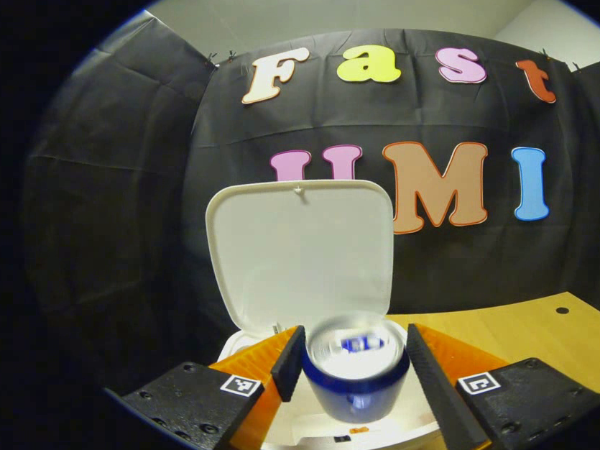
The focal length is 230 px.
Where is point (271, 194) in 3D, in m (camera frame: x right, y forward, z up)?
(-0.028, 0.218, 0.033)

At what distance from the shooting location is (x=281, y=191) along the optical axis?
216 millimetres

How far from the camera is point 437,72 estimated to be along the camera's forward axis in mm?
501

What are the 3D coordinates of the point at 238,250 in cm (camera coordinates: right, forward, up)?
(-6.7, 23.6, -3.0)

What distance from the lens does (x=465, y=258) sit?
57.6 cm

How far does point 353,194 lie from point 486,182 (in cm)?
58.7

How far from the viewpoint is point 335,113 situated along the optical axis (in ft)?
2.09

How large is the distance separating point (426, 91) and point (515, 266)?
75.0 cm

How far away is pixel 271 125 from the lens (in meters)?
0.72

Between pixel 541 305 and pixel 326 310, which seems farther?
pixel 541 305

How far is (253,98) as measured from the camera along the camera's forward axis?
75.1cm

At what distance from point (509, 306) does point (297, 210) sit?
30.33 inches

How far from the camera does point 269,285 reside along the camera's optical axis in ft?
0.79

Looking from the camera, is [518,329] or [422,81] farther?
[422,81]

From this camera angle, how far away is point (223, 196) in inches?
8.84

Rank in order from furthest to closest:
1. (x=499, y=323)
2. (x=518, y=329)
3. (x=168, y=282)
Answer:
(x=168, y=282)
(x=499, y=323)
(x=518, y=329)

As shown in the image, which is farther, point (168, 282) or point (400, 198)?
point (168, 282)

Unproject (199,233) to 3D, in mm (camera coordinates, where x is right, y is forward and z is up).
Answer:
(-412, 863, -39)

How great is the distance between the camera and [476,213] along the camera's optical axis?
21.19 inches

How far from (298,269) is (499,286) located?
0.76m

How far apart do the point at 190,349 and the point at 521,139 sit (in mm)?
1594

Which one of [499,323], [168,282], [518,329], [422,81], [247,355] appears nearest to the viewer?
[247,355]

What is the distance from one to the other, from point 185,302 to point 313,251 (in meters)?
0.90
